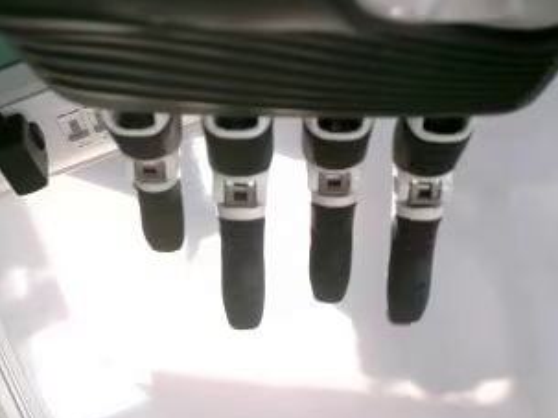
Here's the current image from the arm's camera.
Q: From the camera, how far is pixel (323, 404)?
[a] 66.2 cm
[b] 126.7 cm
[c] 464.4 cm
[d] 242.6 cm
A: [a]
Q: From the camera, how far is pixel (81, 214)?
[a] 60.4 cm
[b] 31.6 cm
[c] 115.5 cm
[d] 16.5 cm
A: [a]
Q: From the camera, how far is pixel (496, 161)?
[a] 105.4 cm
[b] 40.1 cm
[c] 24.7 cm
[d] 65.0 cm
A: [d]
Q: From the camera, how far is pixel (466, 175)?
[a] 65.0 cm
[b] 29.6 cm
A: [a]
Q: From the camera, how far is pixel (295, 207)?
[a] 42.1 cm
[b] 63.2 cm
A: [b]
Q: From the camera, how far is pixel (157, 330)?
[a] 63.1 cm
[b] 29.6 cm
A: [a]
